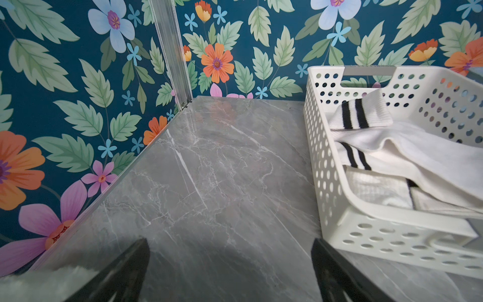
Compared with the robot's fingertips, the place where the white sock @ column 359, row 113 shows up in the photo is higher.
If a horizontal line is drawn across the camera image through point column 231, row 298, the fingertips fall above it.
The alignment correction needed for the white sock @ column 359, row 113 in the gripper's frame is 190mm right and 21mm up.
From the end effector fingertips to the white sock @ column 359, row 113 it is 268mm.
